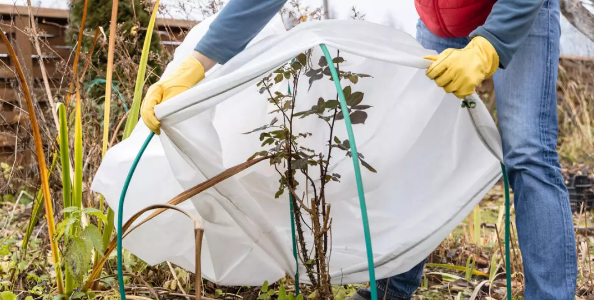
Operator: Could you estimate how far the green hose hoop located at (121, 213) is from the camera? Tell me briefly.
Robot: 1.69 metres or so.
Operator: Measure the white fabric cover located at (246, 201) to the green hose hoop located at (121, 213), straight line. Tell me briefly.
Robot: Just about 0.32 metres.
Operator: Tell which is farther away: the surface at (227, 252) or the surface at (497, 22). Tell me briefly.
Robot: the surface at (227, 252)
